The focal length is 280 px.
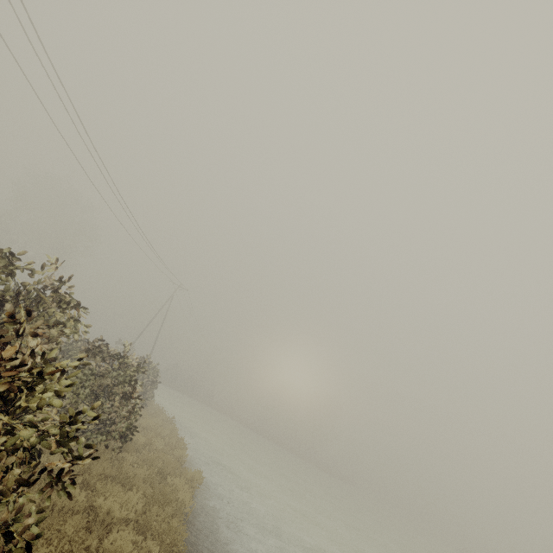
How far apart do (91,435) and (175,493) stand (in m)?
2.81

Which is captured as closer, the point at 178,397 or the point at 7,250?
the point at 7,250

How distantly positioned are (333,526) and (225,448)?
9639 mm

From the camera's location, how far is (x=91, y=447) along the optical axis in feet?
9.31

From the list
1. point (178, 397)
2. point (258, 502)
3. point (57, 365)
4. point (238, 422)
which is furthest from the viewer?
point (238, 422)

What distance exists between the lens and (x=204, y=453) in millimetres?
16719

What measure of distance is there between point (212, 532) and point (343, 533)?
46.7 ft

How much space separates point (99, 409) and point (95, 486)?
6.61 ft

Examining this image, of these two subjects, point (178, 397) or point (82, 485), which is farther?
point (178, 397)

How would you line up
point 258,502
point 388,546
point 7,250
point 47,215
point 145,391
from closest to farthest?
point 7,250
point 258,502
point 145,391
point 388,546
point 47,215

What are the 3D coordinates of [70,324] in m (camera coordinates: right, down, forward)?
(-4.55, 1.06, 6.10)

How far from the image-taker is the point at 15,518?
295 cm

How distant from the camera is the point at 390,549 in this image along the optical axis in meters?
21.1

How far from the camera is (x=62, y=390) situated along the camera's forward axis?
261 centimetres

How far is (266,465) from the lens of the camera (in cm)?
2666

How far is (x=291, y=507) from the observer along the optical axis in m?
16.2

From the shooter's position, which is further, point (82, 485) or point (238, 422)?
point (238, 422)

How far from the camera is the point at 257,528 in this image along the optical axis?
10.2m
